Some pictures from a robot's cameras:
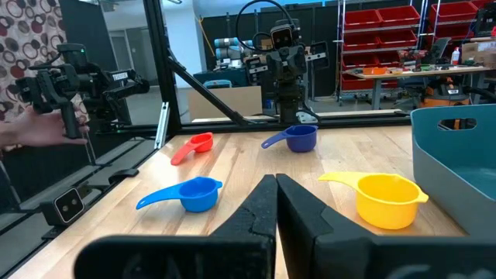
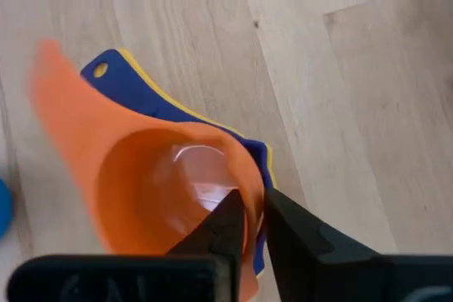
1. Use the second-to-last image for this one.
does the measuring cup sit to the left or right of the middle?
right
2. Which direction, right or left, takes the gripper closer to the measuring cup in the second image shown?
left
